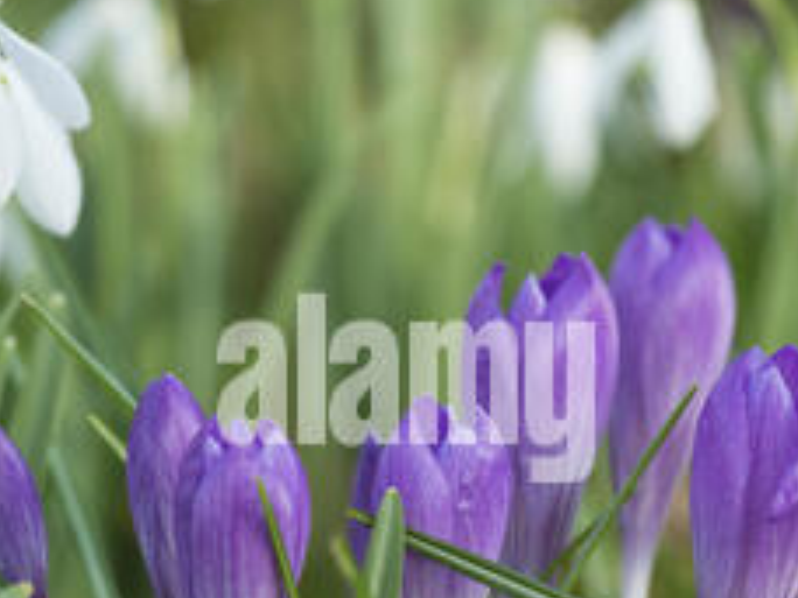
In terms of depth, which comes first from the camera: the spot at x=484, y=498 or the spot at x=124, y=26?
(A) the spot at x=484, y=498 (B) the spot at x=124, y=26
A
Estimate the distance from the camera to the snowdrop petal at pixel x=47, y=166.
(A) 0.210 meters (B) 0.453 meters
B
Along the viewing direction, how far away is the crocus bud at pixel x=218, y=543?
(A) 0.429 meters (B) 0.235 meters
A
